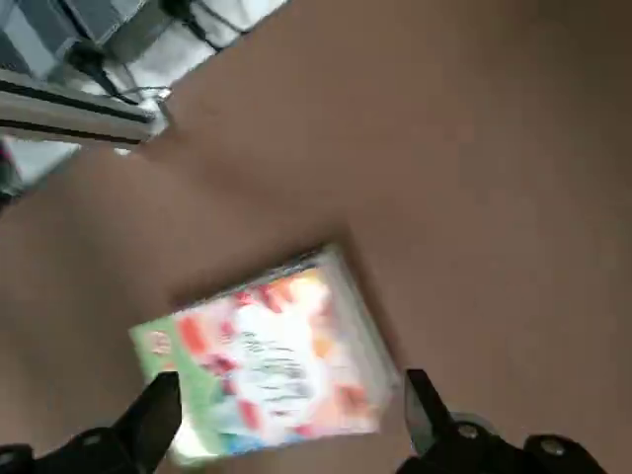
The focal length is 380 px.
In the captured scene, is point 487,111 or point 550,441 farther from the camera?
point 487,111

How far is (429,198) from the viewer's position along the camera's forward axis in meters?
0.396

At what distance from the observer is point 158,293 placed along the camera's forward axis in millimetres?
489

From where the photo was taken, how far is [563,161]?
0.362 m

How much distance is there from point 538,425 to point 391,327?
18.4 cm

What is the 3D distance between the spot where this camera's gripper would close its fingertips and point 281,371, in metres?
0.264

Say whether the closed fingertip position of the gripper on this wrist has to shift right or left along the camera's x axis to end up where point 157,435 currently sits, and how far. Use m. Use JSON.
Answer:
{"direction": "left", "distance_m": 0.041}

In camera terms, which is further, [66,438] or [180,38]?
[66,438]

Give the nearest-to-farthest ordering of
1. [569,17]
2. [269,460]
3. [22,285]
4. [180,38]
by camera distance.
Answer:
[569,17], [180,38], [269,460], [22,285]

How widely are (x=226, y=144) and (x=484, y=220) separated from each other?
0.961 feet

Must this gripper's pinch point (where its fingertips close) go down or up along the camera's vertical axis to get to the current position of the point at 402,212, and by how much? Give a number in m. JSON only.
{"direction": "up", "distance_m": 0.082}

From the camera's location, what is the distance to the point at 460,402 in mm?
419

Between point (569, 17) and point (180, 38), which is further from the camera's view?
point (180, 38)

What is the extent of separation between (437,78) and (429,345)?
27.9 cm

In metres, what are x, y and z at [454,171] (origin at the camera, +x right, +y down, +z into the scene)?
(0.139, -0.068, 0.386)

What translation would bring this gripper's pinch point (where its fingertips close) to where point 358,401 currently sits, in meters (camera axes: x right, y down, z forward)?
(0.051, 0.111, 0.232)

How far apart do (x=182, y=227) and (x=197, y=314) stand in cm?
11.2

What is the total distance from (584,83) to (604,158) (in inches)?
2.83

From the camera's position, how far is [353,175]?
41.1 centimetres

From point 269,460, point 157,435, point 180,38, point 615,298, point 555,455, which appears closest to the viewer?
point 555,455

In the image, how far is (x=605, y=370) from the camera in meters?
0.380

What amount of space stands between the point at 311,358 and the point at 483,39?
0.357m

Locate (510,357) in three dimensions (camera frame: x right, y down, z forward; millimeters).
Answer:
(203, 126, 400)

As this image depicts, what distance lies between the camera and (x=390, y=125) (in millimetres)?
394

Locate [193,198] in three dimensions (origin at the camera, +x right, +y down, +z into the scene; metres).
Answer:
(-0.149, -0.048, 0.459)

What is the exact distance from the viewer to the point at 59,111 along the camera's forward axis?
330mm

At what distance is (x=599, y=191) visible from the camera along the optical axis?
1.176ft
